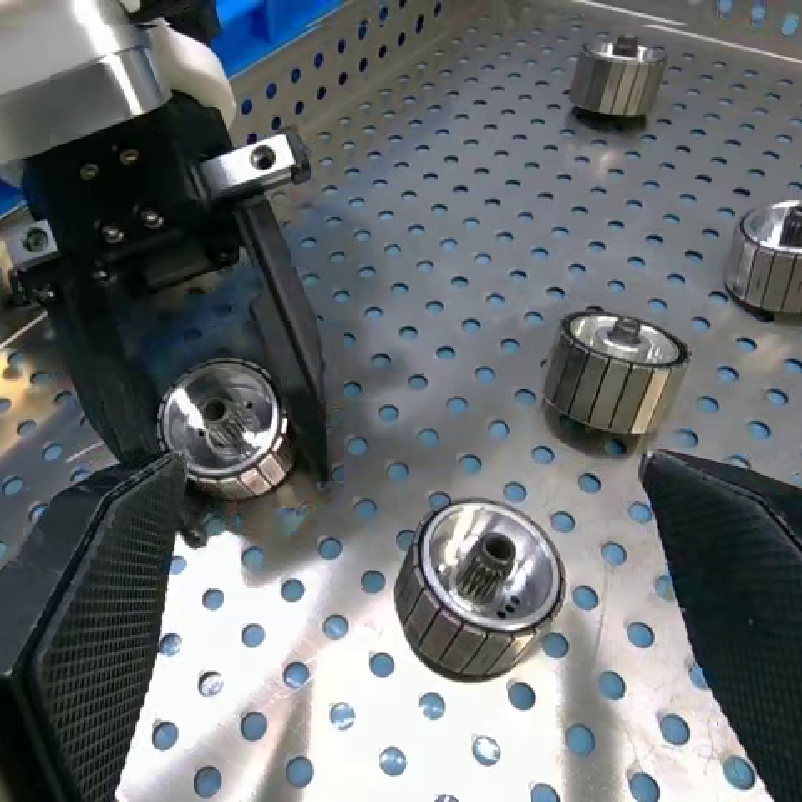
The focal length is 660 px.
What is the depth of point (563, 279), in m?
0.23
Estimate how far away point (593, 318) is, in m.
0.19
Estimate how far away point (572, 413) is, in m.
0.19
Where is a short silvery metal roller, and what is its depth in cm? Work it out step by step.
Pixel: (617, 74)
Endpoints: (576, 65), (659, 85)
Size in pixels = √((659 - 576)² + (85 - 65)²) = 85 px
Real size ≈ 3.6 cm
Distance from the camera = focal length × real size / size in pixels = 660 × 3.6 / 85 = 28.0 cm
